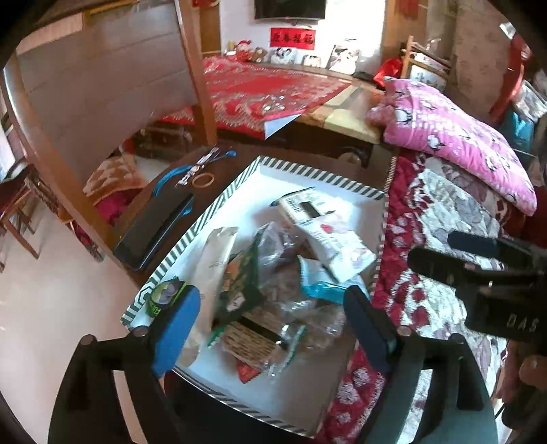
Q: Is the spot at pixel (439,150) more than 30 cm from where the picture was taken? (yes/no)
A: Yes
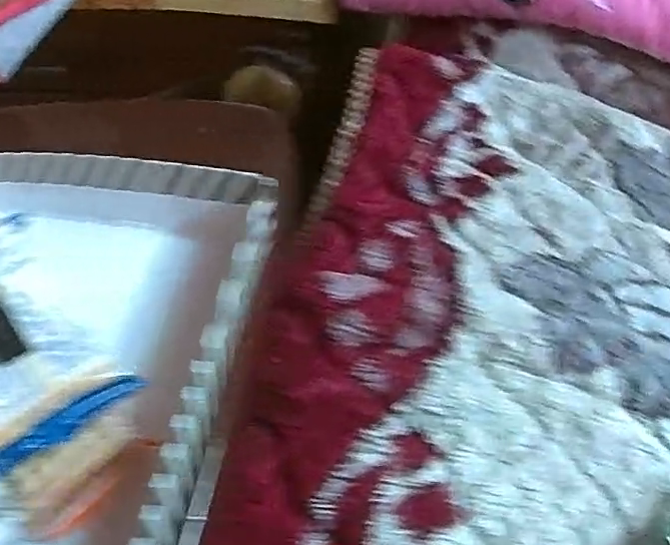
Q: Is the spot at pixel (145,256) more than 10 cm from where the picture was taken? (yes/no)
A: Yes
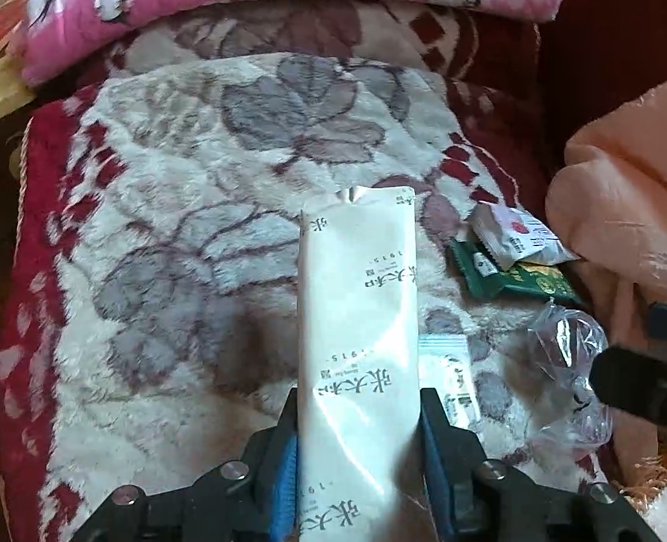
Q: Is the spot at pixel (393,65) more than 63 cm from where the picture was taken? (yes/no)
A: No
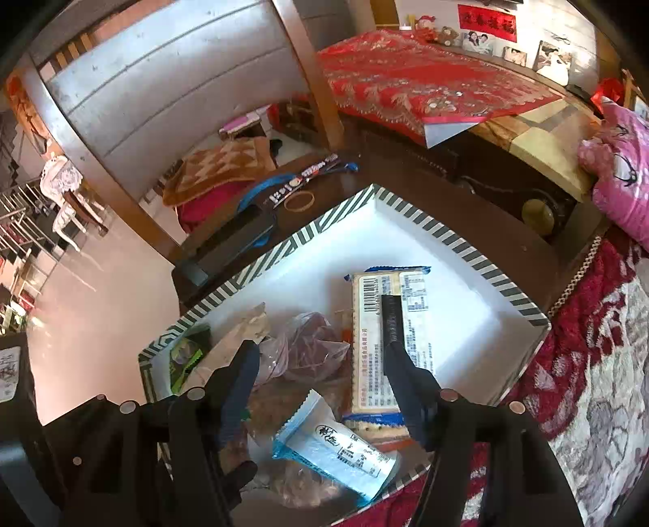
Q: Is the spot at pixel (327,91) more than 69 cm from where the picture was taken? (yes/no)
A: No
